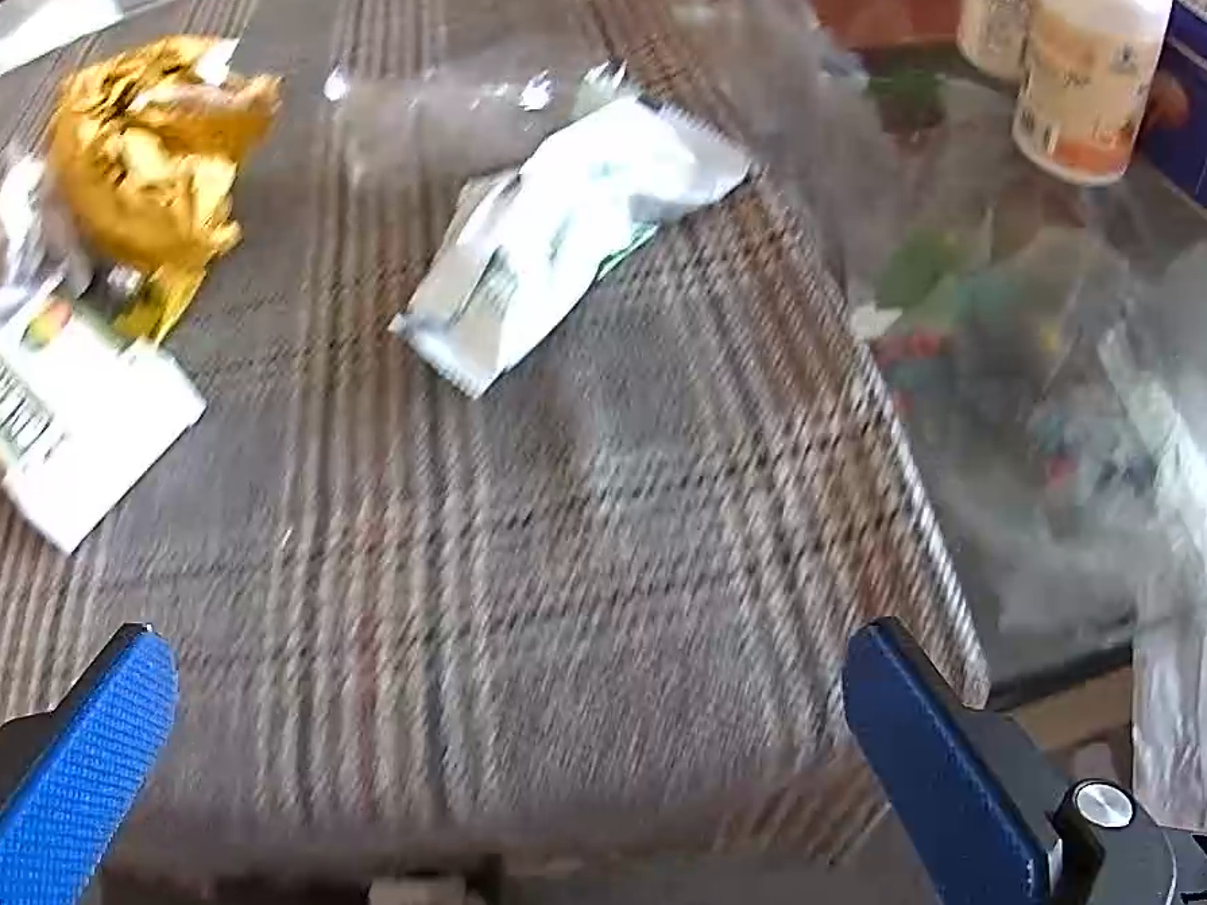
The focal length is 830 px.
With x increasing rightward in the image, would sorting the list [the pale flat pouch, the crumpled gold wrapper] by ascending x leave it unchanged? No.
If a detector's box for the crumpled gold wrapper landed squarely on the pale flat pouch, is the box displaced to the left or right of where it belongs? Right.
